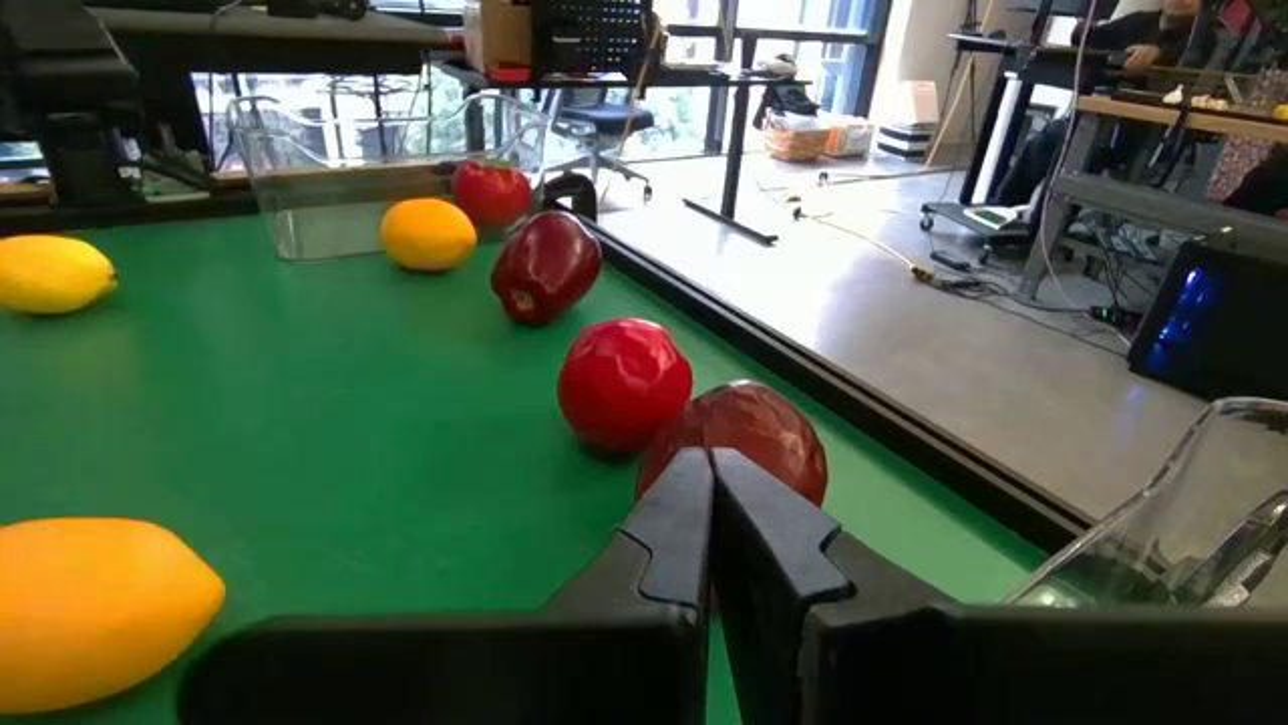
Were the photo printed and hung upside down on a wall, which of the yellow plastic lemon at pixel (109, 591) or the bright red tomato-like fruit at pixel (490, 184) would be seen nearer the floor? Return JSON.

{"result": "the bright red tomato-like fruit"}

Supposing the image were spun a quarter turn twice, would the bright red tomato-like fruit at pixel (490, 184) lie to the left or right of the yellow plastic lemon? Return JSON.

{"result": "left"}

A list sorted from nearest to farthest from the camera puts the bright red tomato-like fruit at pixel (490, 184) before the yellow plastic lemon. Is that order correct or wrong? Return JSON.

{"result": "wrong"}

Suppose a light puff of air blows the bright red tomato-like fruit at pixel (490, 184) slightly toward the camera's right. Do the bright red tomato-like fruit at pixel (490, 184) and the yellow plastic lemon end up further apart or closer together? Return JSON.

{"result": "further apart"}

